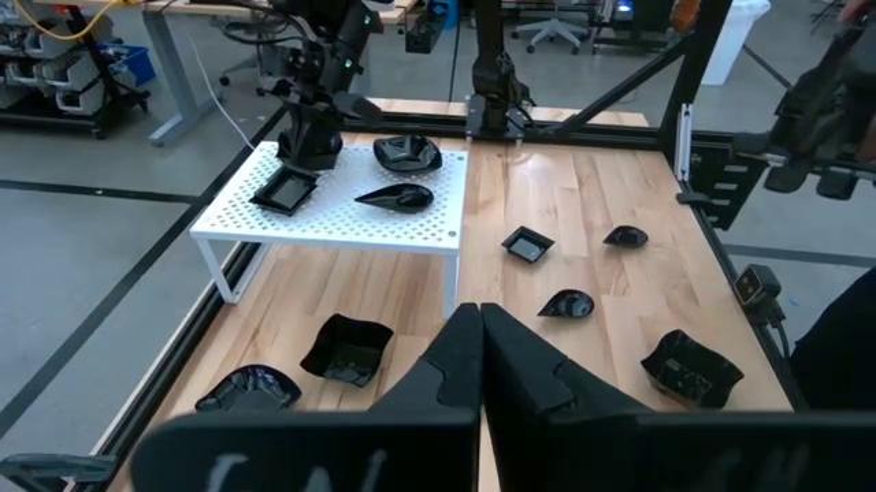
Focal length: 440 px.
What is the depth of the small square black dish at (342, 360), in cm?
54.7
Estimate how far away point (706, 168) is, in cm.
93.2
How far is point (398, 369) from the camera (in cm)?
53.2
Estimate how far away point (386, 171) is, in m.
0.608
